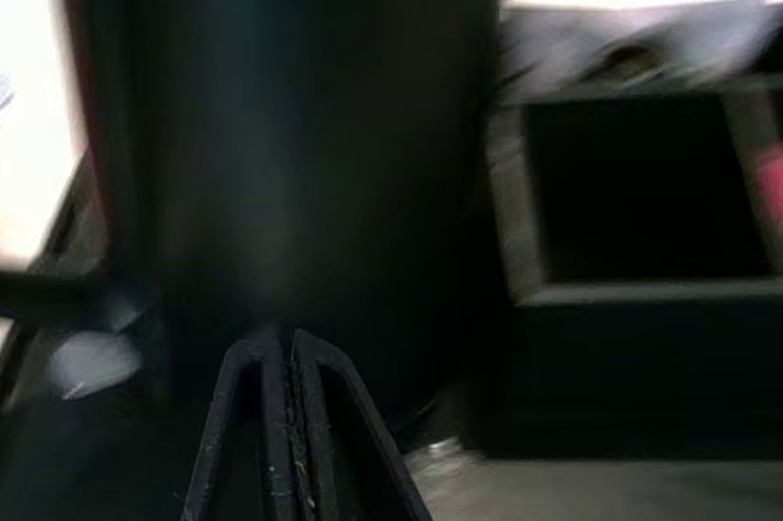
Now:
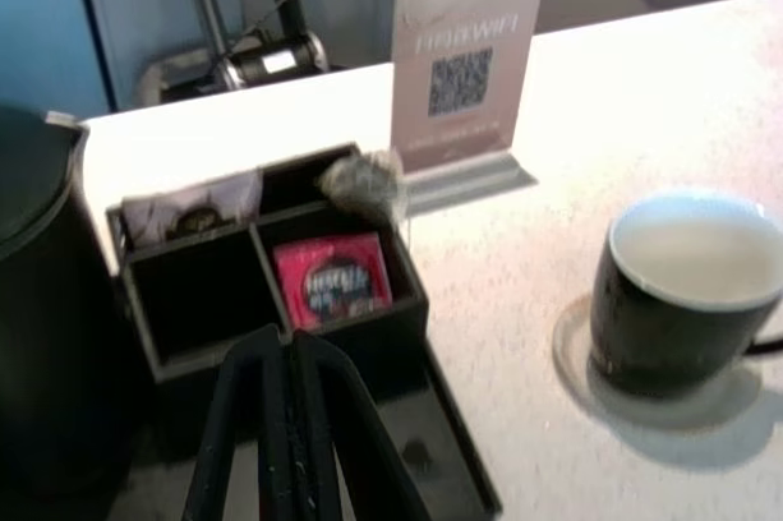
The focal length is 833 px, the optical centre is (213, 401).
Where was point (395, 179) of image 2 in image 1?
out of view
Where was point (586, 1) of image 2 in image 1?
out of view
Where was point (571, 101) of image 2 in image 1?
out of view
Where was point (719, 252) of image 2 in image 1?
out of view
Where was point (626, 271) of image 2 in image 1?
out of view
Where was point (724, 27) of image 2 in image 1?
out of view
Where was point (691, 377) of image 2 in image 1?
out of view
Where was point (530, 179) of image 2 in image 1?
out of view
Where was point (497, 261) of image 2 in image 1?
out of view
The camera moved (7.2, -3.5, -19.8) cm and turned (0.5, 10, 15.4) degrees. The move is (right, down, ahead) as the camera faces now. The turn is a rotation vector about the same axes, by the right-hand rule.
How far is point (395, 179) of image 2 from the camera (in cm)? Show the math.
Match in image 1: out of view, so can't triangulate
Estimated depth ≈ 50.2 cm
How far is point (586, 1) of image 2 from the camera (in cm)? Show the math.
Match in image 1: out of view, so can't triangulate
Estimated depth ≈ 106.4 cm
